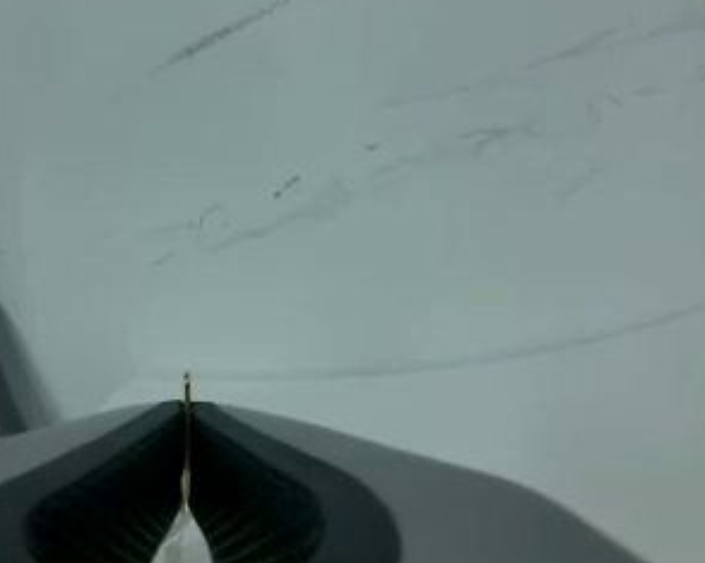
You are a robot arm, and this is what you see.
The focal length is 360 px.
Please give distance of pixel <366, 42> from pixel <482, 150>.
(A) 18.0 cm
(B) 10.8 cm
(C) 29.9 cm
B
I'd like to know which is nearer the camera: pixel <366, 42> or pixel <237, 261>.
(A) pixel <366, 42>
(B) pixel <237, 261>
A
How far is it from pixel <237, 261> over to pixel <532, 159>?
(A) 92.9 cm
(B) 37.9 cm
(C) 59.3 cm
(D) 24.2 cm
D
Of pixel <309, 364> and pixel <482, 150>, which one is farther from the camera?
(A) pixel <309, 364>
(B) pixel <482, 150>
A
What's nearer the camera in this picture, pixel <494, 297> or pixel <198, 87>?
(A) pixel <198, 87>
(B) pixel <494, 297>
A
